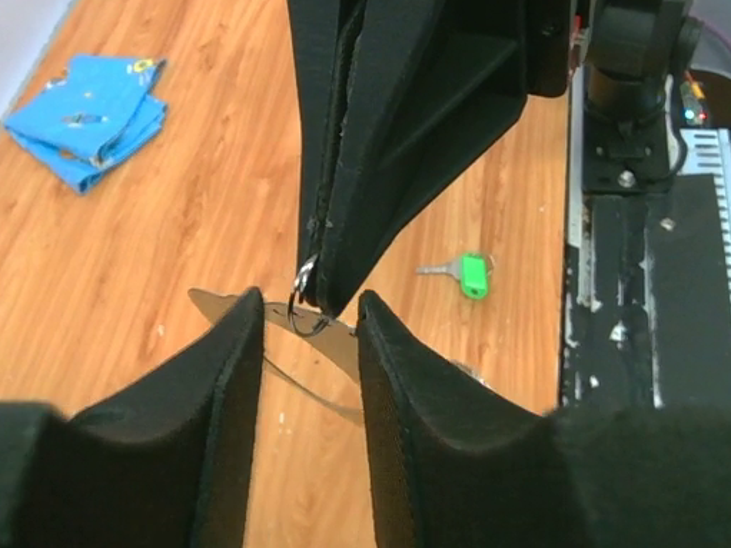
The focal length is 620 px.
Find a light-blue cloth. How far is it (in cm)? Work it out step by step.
Pixel: (89, 120)
Edge pixels: (42, 162), (152, 60)
Apparent size = sqrt((152 - 42)**2 + (162 - 60)**2) = 150 px
Physical size ~ 18.8 cm
Distance from the camera = focal length * physical size / apparent size = 620 * 18.8 / 150 = 77.7 cm
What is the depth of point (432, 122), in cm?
14.6
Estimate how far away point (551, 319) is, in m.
0.495
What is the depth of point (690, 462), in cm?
3.3
